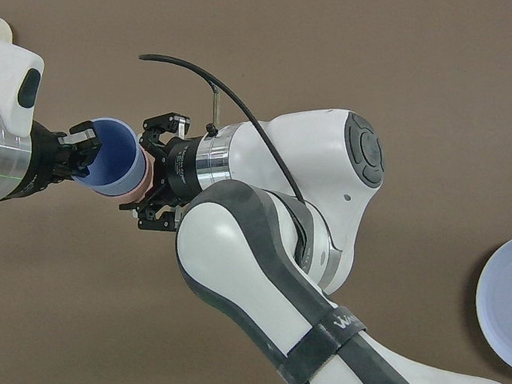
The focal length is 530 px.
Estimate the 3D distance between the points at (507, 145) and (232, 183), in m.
0.639
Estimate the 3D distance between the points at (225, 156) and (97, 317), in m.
0.451
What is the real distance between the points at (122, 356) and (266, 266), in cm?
53.6
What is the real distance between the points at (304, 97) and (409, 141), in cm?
18.8
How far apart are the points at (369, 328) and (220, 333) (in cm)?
23.7
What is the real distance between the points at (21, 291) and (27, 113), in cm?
50.9
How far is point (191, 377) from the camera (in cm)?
82.3
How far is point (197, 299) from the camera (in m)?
0.841
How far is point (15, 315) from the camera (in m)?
0.834
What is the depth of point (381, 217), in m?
0.855
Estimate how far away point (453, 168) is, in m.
0.861
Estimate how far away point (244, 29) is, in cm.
88.8
